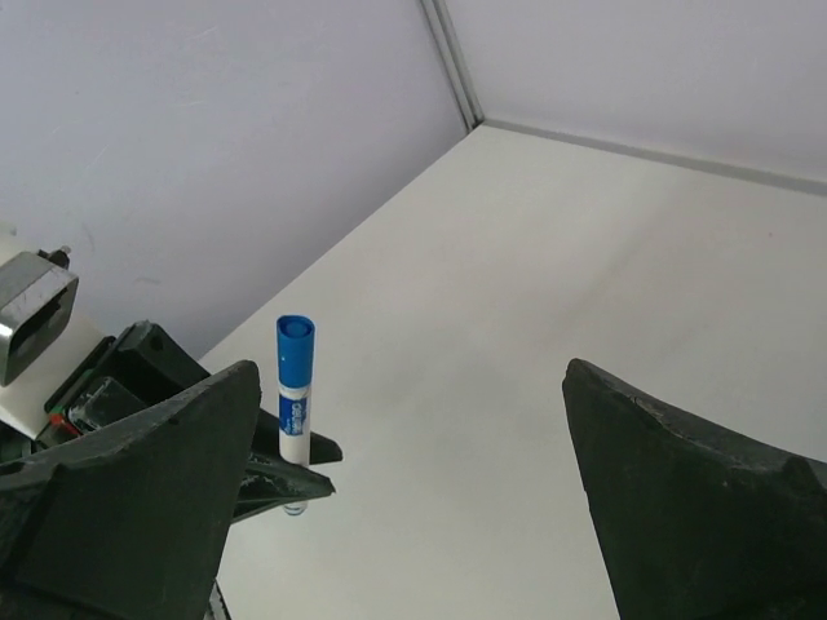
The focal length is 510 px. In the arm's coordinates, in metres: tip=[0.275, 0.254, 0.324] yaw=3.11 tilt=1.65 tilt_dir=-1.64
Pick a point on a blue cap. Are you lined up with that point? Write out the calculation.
Blue cap: pixel (293, 330)
Going straight down, the gripper lands at: (588, 612)
Error right in the picture ≈ -0.060 m
Error up in the picture ≈ 0.048 m
Picture right, in the arm's axes = (cos(yaw), sin(yaw)) = (cos(3.11), sin(3.11)) = (-1.000, 0.032)
Picture up, in the arm's axes = (-sin(yaw), cos(yaw)) = (-0.032, -1.000)
Move = error right × picture right + error up × picture up = -0.060 × (-1.000, 0.032) + 0.048 × (-0.032, -1.000) = (0.058, -0.050) m
New position = tip + move = (0.275, 0.254) + (0.058, -0.050) = (0.333, 0.204) m
Distance to move = √(0.058² + (-0.050)²) = 0.077 m
Lined up (within 0.02 m)? 0.077 ≥ 0.02, so no
